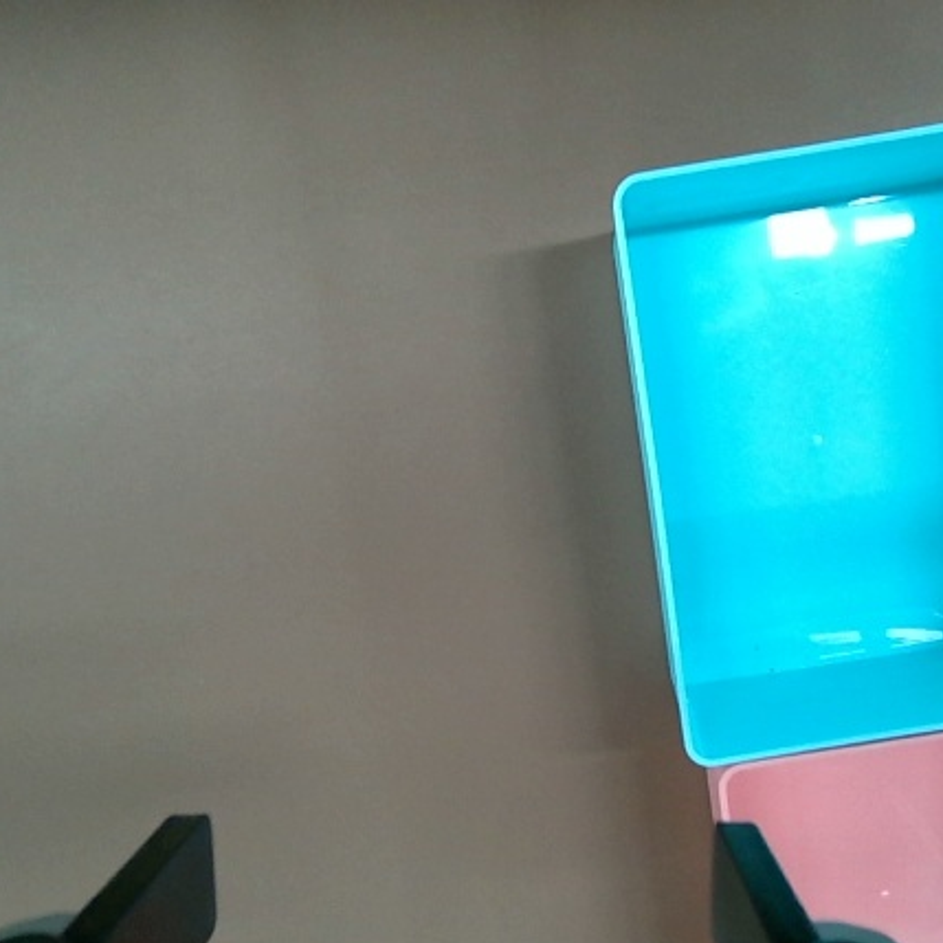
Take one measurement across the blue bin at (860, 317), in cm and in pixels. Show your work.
Real span ≈ 31.6 cm
Edges: (846, 141), (924, 730)
Span in the image = √((924 − 846)² + (730 − 141)²) = 594 px
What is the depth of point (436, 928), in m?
0.598
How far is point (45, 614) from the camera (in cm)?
55.7
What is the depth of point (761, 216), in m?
0.519
